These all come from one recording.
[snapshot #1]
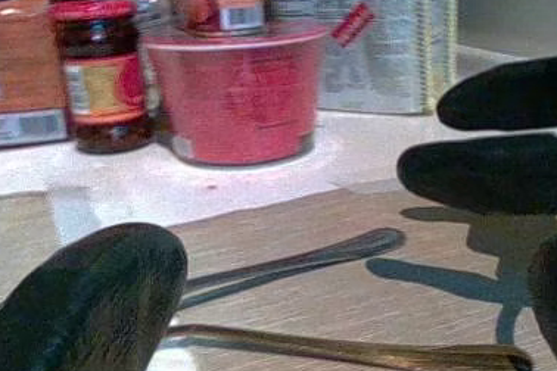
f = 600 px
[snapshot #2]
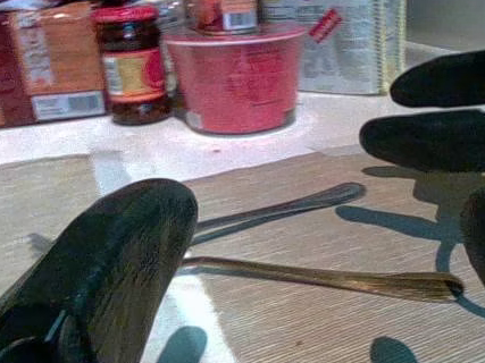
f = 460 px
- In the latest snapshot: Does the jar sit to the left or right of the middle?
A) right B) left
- B
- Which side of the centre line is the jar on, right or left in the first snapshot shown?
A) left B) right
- A
